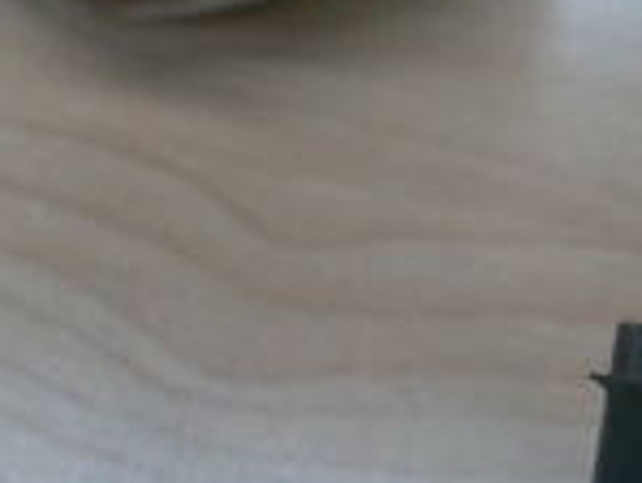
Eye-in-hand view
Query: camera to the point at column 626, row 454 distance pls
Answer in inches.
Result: 4
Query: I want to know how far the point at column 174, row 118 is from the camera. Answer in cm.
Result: 16
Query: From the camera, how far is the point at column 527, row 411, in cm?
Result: 13
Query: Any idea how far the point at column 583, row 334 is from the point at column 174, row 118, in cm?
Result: 7
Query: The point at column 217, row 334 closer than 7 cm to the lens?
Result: no
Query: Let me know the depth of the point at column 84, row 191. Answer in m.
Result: 0.15
